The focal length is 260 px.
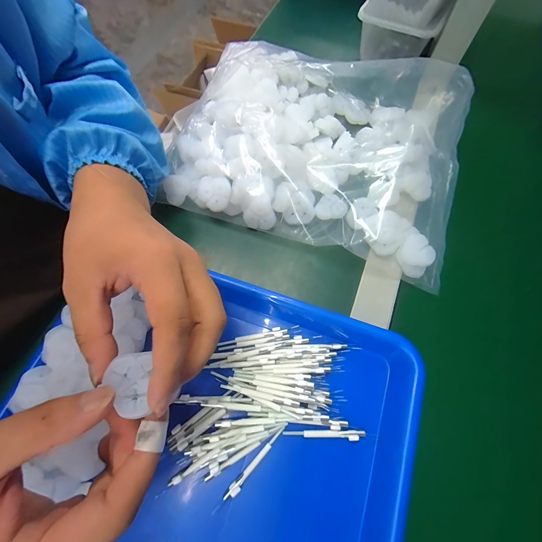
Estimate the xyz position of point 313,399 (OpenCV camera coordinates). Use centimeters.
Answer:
(3.7, 11.3, 22.5)

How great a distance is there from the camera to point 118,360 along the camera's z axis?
0.156 m

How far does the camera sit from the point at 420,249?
27.8 cm

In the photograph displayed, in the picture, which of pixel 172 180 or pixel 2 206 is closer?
pixel 2 206

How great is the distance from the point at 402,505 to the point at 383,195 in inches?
11.36

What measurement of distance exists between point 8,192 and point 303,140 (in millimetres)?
284

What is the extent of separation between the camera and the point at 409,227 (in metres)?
0.296

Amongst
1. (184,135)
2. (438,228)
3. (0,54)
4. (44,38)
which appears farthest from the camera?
(184,135)

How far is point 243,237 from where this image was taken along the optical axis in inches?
12.20

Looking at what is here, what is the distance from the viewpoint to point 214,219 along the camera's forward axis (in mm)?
314

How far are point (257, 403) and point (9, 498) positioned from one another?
0.155 m

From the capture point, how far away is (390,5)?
13.52 inches

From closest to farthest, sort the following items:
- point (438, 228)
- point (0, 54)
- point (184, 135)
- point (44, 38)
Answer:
point (0, 54)
point (44, 38)
point (438, 228)
point (184, 135)

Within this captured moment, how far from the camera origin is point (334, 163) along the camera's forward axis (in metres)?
0.287

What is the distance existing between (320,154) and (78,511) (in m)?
0.345

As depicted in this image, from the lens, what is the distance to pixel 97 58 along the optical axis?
0.828 ft

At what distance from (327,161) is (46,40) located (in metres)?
0.266

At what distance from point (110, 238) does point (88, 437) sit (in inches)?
6.50

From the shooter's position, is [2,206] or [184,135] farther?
[184,135]

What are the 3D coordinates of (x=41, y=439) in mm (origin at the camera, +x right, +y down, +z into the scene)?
(-109, 80, 122)

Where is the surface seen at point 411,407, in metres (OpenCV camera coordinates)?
(0.126, 0.123, 0.230)

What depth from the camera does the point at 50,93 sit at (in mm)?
218
